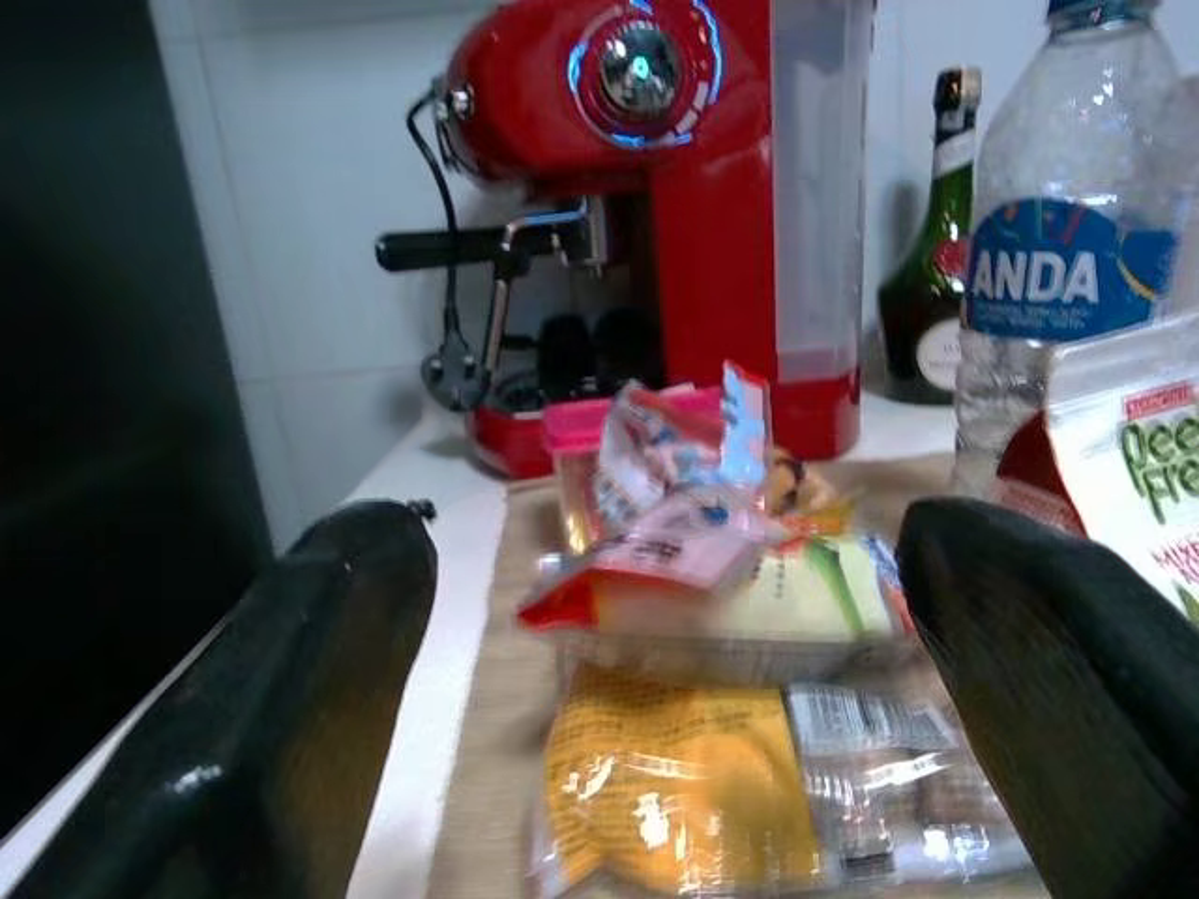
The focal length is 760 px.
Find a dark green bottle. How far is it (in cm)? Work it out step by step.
Location: (932, 244)
Endpoints: (909, 400), (946, 70)
Span in pixels = √((946 - 909)² + (400 - 70)²) = 332 px
True span ≈ 22.7 cm
Distance = focal length · true span / span in pixels = 760 · 22.7 / 332 = 52.0 cm
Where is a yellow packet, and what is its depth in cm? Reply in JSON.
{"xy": [686, 796], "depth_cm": 16.5}
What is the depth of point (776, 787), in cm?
16.5
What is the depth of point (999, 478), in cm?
21.3
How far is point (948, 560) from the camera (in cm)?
8.8
